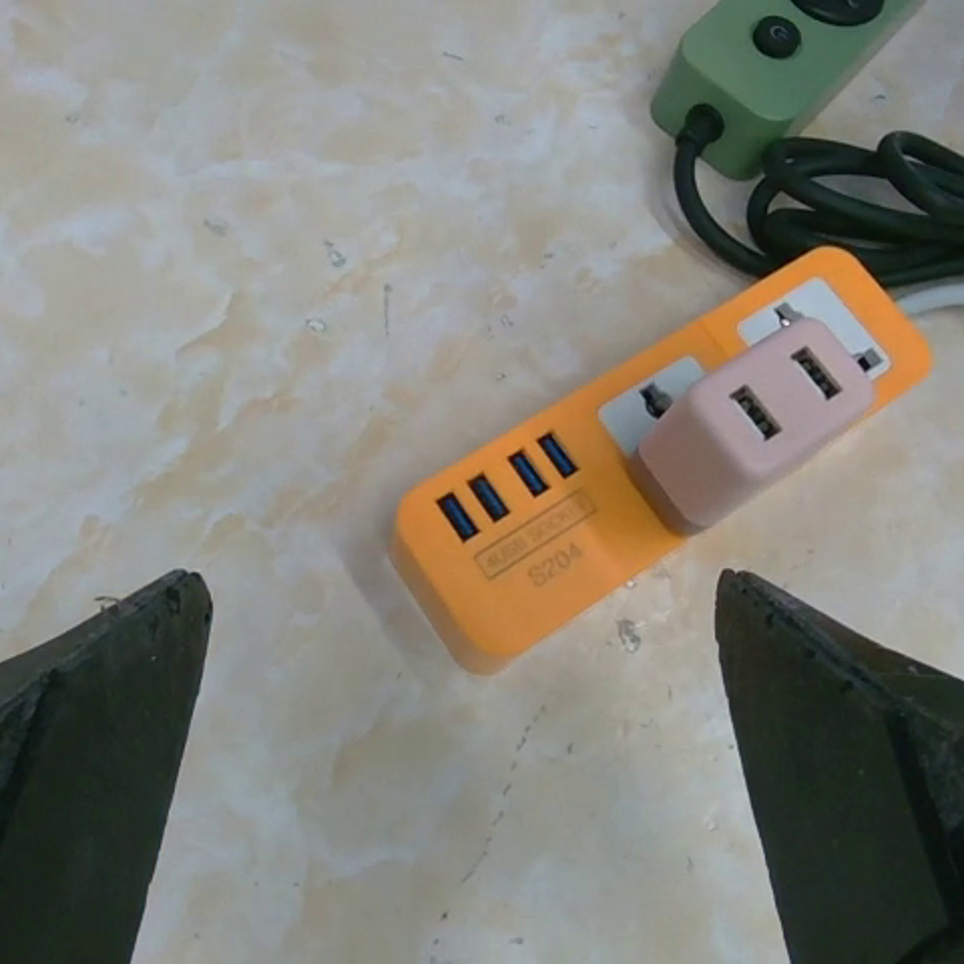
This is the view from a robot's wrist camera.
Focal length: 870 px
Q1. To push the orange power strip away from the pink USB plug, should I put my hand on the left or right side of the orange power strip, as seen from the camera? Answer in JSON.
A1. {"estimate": "right"}

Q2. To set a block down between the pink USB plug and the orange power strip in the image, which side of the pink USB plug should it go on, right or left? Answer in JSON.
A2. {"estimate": "left"}

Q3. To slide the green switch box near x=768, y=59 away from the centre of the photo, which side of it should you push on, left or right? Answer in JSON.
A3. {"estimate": "left"}

